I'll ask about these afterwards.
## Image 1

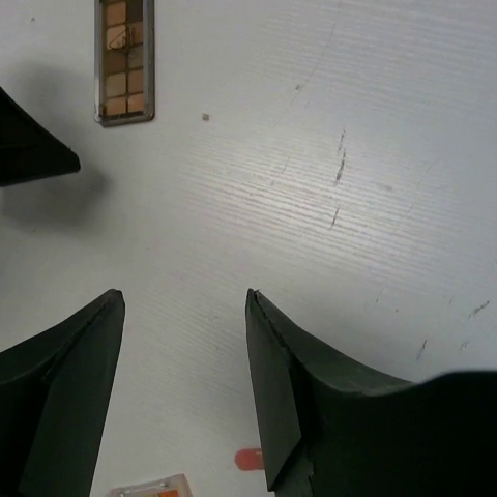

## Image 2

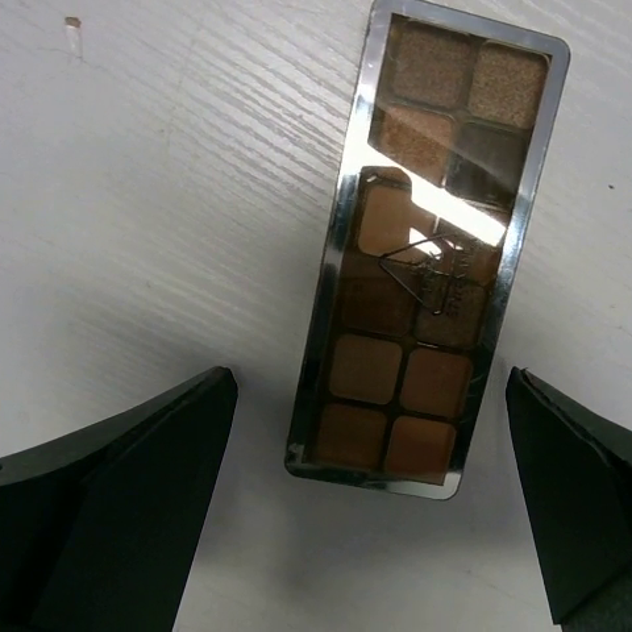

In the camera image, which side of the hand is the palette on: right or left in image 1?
left
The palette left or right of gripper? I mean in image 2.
right
